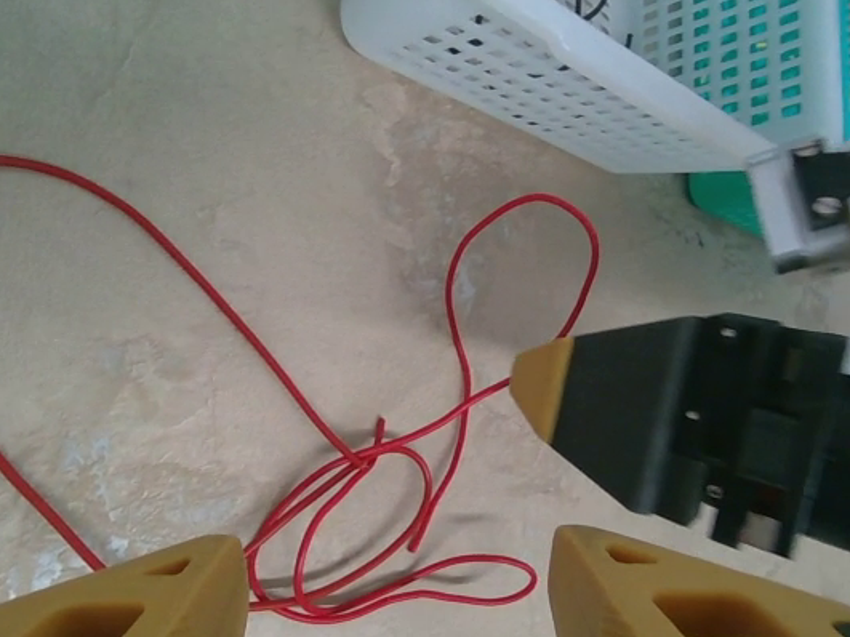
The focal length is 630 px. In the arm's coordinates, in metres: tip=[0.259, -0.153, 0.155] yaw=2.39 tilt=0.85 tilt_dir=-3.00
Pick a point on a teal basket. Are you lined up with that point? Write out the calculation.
Teal basket: pixel (722, 196)
Spot straight below the gripper: (144, 488)
Error right in the image: about 0.329 m
Error up in the image: about 0.168 m
Image right, in the arm's axes = (cos(yaw), sin(yaw)) = (cos(2.39), sin(2.39)) = (-0.731, 0.683)
Image up, in the arm's axes = (-sin(yaw), cos(yaw)) = (-0.683, -0.731)
Move = error right * image right + error up * image up = 0.329 * (-0.731, 0.683) + 0.168 * (-0.683, -0.731) = (-0.355, 0.102) m
Target = tip + move = (0.259, -0.153) + (-0.355, 0.102) = (-0.096, -0.051) m
Length of the move = sqrt((-0.355)^2 + 0.102^2) = 0.369 m
Lined up (within 0.02 m)? 0.369 >= 0.02, so no
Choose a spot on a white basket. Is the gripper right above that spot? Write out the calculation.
White basket: pixel (481, 29)
Spot straight below the gripper: (144, 488)
Error right in the image: about 0.072 m
Error up in the image: about 0.148 m
Image right, in the arm's axes = (cos(yaw), sin(yaw)) = (cos(2.39), sin(2.39)) = (-0.731, 0.683)
Image up, in the arm's axes = (-sin(yaw), cos(yaw)) = (-0.683, -0.731)
Move = error right * image right + error up * image up = 0.072 * (-0.731, 0.683) + 0.148 * (-0.683, -0.731) = (-0.154, -0.059) m
Target = tip + move = (0.259, -0.153) + (-0.154, -0.059) = (0.105, -0.212) m
Length of the move = sqrt((-0.154)^2 + (-0.059)^2) = 0.165 m
Lined up (within 0.02 m)? 0.165 >= 0.02, so no
